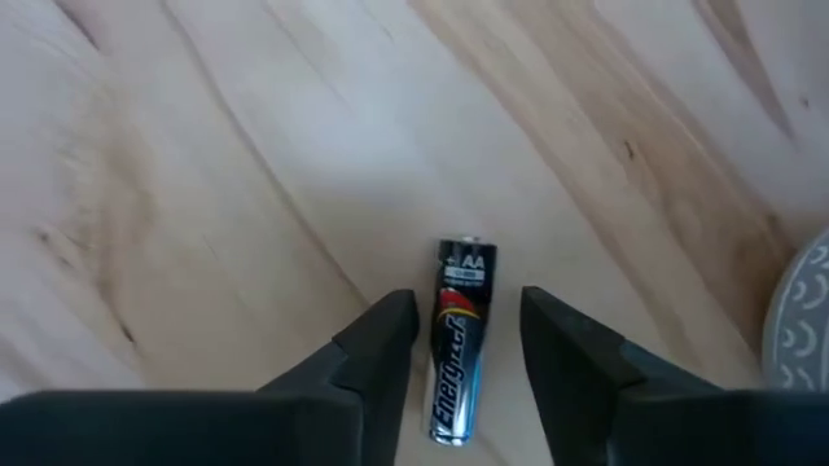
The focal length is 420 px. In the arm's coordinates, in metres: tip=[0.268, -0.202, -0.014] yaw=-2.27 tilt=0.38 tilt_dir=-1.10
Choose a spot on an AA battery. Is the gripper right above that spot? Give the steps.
AA battery: at (456, 339)
Going straight down, the gripper lands at: (461, 306)
Error right in the image ≈ -0.005 m
Error up in the image ≈ -0.003 m
Image right, in the arm's axes = (cos(yaw), sin(yaw)) = (cos(-2.27), sin(-2.27)) = (-0.644, -0.765)
Image up, in the arm's axes = (-sin(yaw), cos(yaw)) = (0.765, -0.644)
Move = error right · image right + error up · image up = -0.005 · (-0.644, -0.765) + (-0.003) · (0.765, -0.644) = (0.001, 0.006) m
Target = tip + move = (0.268, -0.202) + (0.001, 0.006) = (0.269, -0.196) m
Distance to move = √(0.001² + 0.006²) = 0.006 m
Lined up (within 0.02 m)? 0.006 < 0.02, so yes
